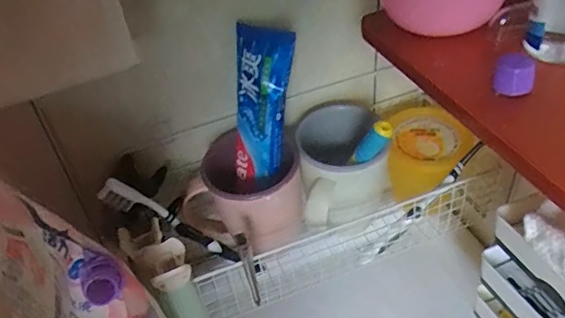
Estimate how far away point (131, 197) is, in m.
0.39
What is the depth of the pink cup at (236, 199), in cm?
44.2
